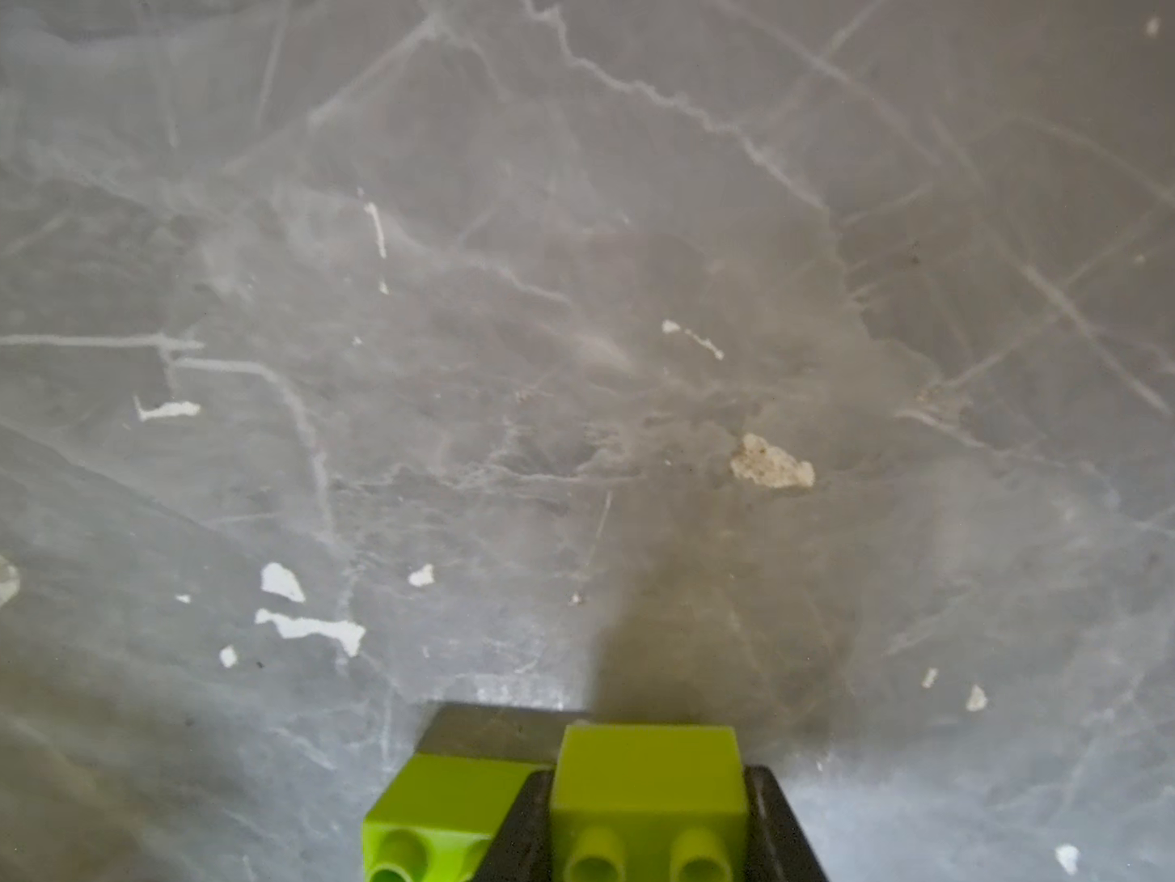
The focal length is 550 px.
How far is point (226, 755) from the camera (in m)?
0.12
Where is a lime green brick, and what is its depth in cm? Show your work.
Position in the image: (646, 786)
Edge pixels: (553, 848), (745, 848)
Size in the image = 745 - 553 = 192 px
Actual size ≈ 2.8 cm
Distance = focal length * actual size / size in the image = 550 * 2.8 / 192 = 8.0 cm
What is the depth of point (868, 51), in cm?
9.3
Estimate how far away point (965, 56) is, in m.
0.09
